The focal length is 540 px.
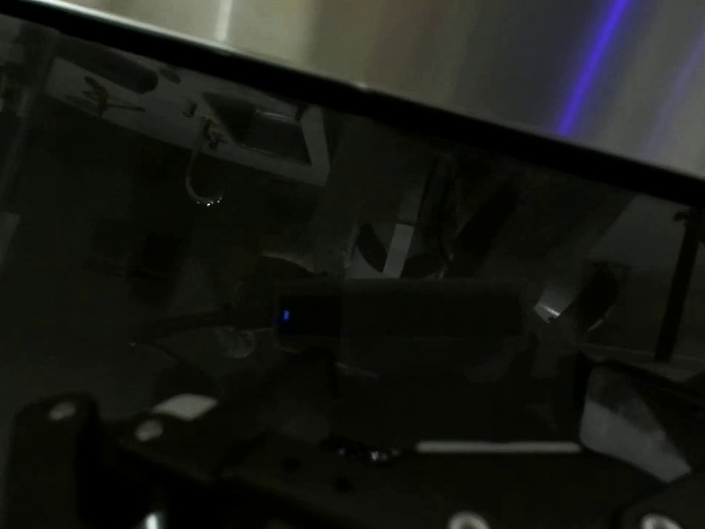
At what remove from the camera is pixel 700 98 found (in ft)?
0.57

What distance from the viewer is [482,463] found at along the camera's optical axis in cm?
9.3

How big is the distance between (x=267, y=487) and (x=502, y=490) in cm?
3.7

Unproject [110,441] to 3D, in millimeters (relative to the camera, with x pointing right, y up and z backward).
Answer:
(-43, -31, -94)

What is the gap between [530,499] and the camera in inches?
3.36

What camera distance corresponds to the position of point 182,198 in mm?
190

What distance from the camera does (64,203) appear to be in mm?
188

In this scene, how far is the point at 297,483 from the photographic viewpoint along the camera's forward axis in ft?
0.27

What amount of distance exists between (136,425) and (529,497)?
6.9 cm

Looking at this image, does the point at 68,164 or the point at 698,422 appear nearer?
the point at 698,422

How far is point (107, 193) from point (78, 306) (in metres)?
0.04

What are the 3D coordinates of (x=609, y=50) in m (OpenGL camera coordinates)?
(0.080, 0.067, -0.172)

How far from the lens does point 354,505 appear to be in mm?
77

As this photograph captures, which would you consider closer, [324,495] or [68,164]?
[324,495]

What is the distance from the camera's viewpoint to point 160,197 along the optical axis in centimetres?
19.0

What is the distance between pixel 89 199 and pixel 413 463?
155 millimetres

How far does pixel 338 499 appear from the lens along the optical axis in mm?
79

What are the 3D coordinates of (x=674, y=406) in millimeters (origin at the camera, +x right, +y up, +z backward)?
(58, -26, -100)

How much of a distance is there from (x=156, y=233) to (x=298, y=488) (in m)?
0.13
